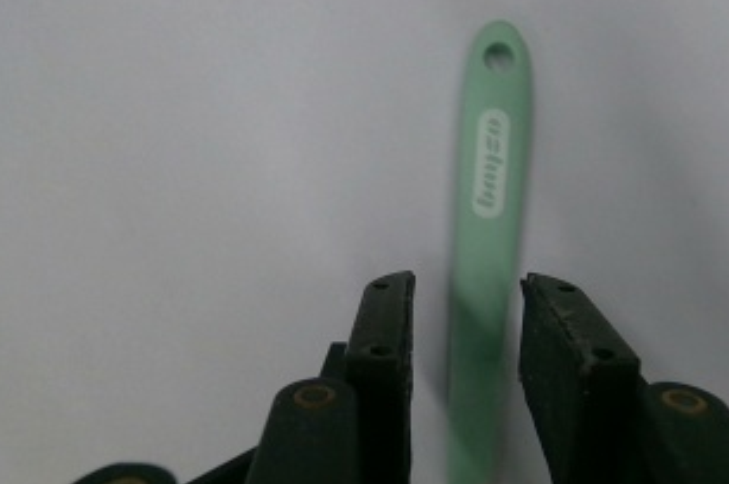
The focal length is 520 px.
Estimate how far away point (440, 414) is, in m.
0.13
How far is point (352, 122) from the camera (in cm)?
12.8
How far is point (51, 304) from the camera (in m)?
0.13
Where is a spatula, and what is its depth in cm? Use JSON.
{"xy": [483, 264], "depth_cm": 12.6}
